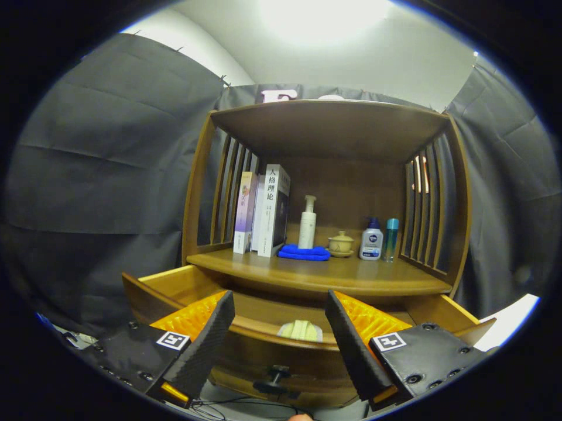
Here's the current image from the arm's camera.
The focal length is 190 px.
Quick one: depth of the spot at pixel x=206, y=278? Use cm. It's roughly 39.5 centimeters from the lens.
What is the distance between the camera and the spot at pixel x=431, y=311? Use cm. The spot at pixel x=431, y=311 sits about 23.3 centimeters away.
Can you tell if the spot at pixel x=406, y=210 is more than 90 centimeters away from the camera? No.
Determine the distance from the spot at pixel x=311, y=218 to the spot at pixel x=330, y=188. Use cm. I'd say 17.1 centimeters.
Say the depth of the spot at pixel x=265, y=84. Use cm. Estimated at 136.0 centimeters.
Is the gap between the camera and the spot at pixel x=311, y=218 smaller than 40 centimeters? No.
